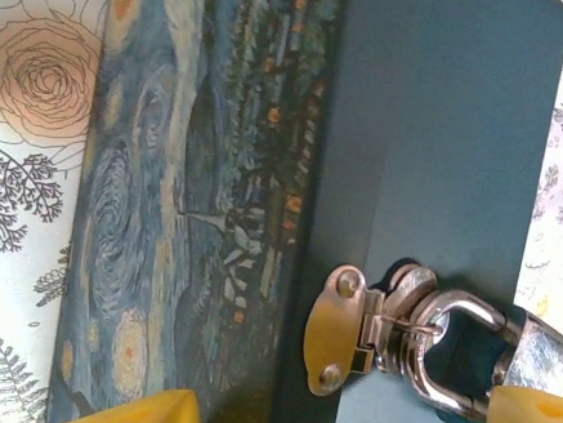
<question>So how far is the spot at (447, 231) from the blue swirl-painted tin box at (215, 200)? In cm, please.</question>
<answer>4.8</answer>
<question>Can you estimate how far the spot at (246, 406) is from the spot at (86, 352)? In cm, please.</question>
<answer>9.2</answer>
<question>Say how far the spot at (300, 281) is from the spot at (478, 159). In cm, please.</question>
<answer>5.0</answer>
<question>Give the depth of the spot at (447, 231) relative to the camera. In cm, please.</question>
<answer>10.2</answer>
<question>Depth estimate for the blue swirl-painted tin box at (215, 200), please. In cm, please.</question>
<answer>10.4</answer>
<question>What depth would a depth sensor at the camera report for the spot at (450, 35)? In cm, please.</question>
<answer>9.3</answer>
